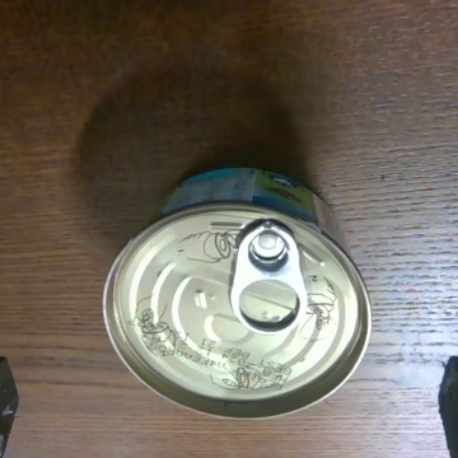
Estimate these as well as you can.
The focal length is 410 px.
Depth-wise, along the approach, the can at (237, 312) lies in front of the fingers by 1 in.
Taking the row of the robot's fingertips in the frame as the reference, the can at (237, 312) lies above it.
